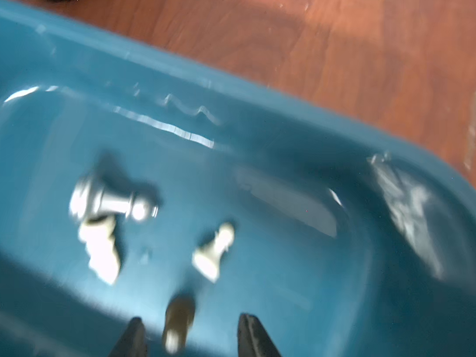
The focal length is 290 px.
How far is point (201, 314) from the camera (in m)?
0.161
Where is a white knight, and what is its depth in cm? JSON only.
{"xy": [101, 251], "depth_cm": 15.8}
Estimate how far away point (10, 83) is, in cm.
16.1
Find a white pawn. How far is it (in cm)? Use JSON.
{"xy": [215, 251], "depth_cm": 15.5}
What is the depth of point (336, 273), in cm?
15.5
